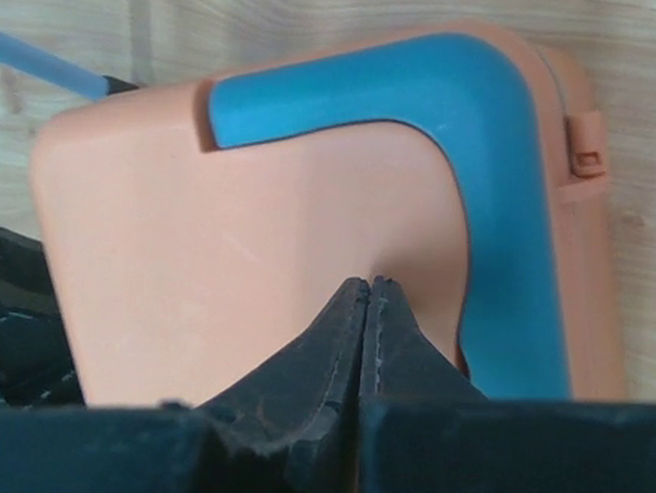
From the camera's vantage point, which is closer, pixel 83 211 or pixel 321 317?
pixel 321 317

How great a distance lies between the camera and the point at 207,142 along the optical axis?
163 millimetres

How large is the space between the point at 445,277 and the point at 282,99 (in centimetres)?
5.5

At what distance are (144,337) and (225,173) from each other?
0.058m

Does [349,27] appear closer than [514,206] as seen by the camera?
No

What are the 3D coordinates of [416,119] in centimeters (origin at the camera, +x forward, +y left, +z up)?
(13.5, -1.9, 2.7)

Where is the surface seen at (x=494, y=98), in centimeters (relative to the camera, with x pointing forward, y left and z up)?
(12.8, -3.4, 3.0)

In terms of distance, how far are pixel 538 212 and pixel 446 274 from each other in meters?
0.024

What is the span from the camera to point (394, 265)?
146mm

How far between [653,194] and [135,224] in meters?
0.204

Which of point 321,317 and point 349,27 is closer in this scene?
point 321,317

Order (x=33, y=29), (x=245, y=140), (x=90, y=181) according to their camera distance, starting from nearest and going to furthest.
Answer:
(x=245, y=140) < (x=90, y=181) < (x=33, y=29)

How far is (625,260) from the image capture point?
0.269 m

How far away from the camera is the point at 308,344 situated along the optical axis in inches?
4.03

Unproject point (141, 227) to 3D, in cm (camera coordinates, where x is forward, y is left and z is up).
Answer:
(17.8, 4.9, 0.5)

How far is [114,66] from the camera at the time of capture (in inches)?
14.57

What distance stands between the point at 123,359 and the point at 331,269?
7.8 cm

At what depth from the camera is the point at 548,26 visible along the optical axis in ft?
0.846

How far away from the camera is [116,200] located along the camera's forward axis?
0.180 metres

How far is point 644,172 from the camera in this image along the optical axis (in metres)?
0.256

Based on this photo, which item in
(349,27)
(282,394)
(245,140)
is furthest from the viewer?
(349,27)

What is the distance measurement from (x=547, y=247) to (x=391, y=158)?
39mm

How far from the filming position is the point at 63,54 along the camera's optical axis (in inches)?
15.19
